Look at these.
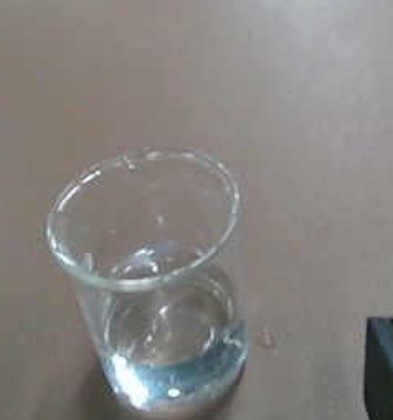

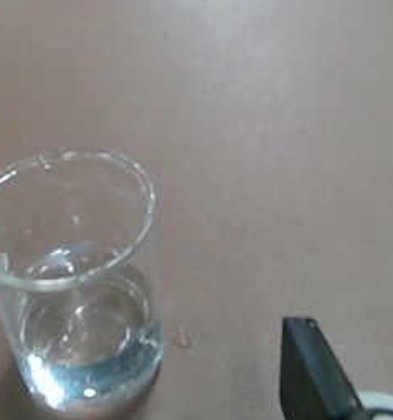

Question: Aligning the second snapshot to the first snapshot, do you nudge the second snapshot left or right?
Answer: Right

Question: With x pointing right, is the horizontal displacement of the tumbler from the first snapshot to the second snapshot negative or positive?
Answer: Negative

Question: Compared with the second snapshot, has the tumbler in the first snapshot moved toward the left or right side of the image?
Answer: Right

